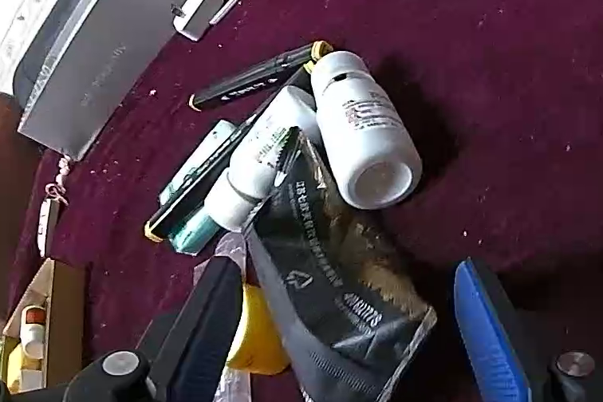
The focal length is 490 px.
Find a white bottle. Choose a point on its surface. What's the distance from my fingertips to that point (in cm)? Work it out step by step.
Where the fingertips would meet: at (349, 282), depth ≈ 12.9 cm
White bottle: at (372, 156), depth ≈ 18.0 cm
Forward = object depth − fingertip depth = 18.0 − 12.9 = 5.1 cm
Right of the fingertips ≈ 0.9 cm
Down from the fingertips ≈ -3.3 cm
Straight-line distance = √(forward² + right² + down²) = √(5.1² + 0.9² + (-3.3)²) = 6.1 cm
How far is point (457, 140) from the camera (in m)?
0.193
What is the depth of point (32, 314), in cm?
42.3
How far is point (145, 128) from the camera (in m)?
0.453
